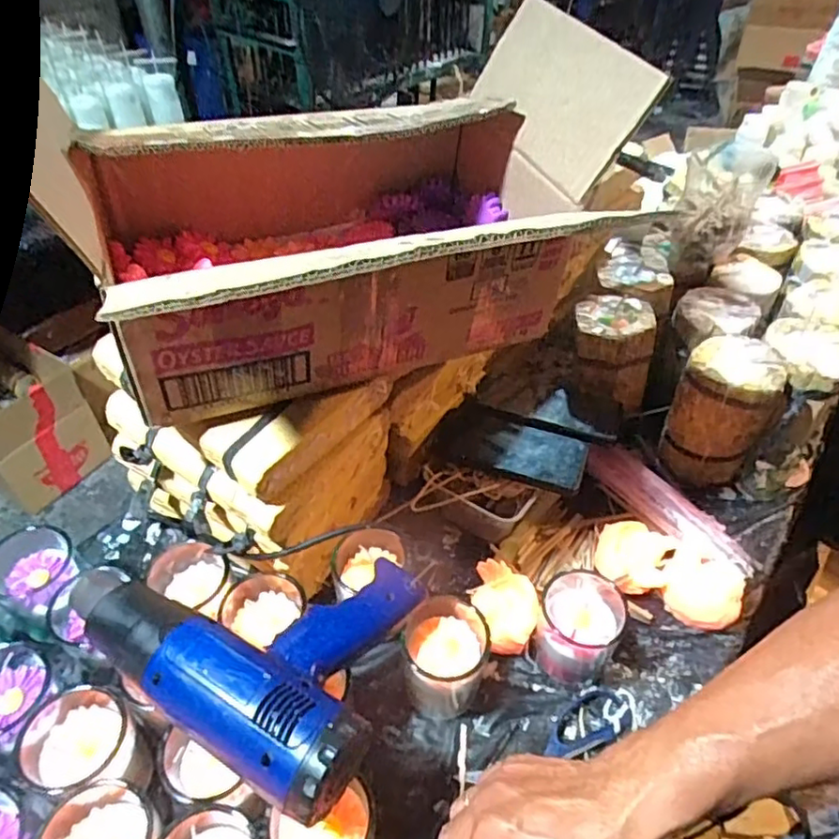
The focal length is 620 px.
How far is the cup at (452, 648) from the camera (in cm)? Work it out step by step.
Endpoints: (445, 595), (445, 720)
True size: about 10.8 cm
Size in the image = 720 - 595 = 125 px
Depth = focal length * true size / size in the image = 620 * 10.8 / 125 = 53.6 cm
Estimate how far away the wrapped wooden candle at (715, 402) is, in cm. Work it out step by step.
Endpoints: (750, 337), (695, 486)
True size: about 17.9 cm
Size in the image = sqrt((750 - 695)^2 + (486 - 337)^2) = 159 px
Depth = focal length * true size / size in the image = 620 * 17.9 / 159 = 69.8 cm
